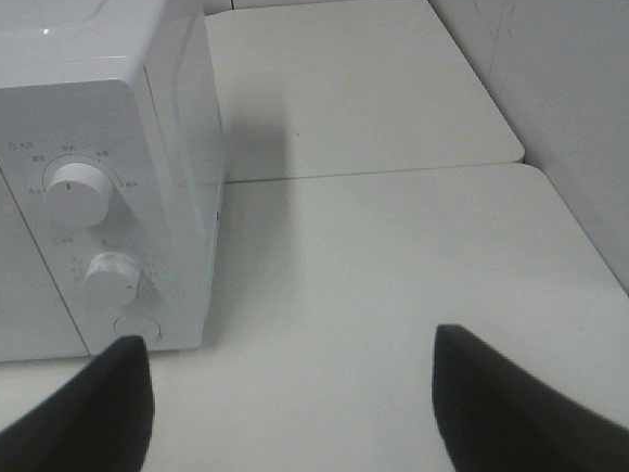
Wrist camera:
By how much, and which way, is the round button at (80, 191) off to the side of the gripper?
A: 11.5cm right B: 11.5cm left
B: 11.5cm left
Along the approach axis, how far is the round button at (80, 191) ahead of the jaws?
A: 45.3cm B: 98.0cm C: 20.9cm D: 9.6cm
C: 20.9cm
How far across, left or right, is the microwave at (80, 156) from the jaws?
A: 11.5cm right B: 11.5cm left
B: 11.5cm left
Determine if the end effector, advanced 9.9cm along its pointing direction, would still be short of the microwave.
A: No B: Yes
B: Yes
